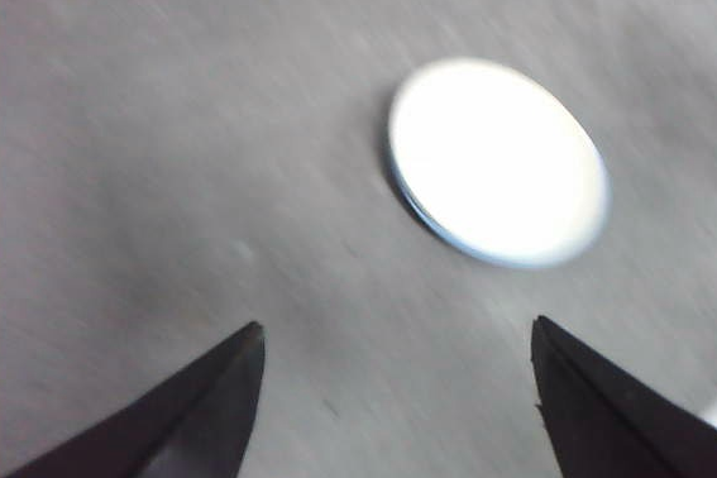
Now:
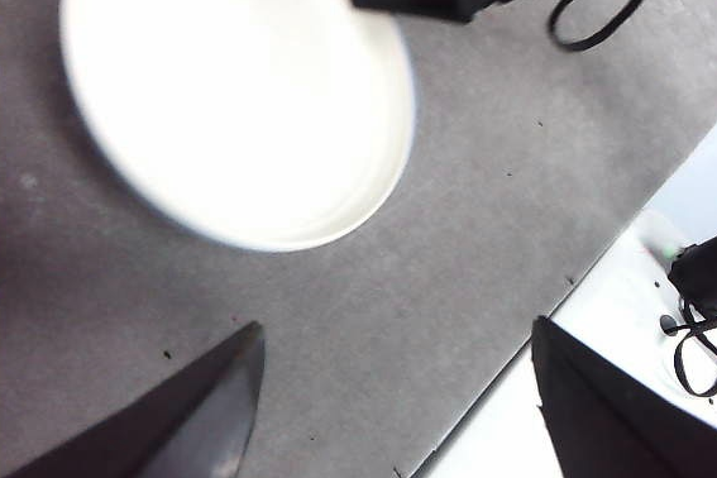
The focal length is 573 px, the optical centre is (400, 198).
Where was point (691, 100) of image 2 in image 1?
out of view
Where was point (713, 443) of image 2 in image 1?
on the gripper
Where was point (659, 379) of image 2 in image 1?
out of view
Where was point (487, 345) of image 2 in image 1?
hidden
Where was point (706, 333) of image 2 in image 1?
out of view
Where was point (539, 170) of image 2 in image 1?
[699, 276]
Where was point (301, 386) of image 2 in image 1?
[445, 463]
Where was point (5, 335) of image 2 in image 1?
hidden
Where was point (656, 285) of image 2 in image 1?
out of view
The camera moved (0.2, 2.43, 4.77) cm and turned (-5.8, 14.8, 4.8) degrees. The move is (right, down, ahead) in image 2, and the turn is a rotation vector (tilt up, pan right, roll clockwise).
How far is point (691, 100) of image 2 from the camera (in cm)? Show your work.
Match in image 1: out of view, so can't triangulate
Depth ~ 69.6 cm
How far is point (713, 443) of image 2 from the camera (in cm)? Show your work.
Match in image 1: it moves with the camera, so can't triangulate
Depth ~ 7.5 cm
